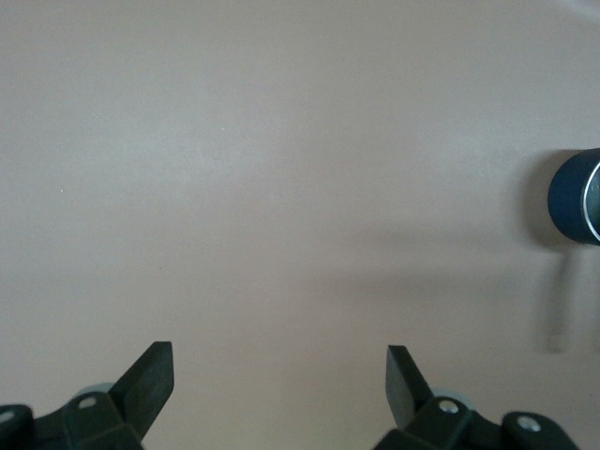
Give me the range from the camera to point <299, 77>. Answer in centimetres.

58.5 centimetres from the camera.

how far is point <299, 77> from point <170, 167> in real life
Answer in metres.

My estimate is 0.258 metres.

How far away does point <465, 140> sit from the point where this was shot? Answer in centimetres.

Somewhere near 60.0 centimetres.

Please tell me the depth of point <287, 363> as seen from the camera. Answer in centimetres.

Maybe 63.9 centimetres.

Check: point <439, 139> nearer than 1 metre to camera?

yes

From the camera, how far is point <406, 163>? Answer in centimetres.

Its depth is about 60.4 centimetres.

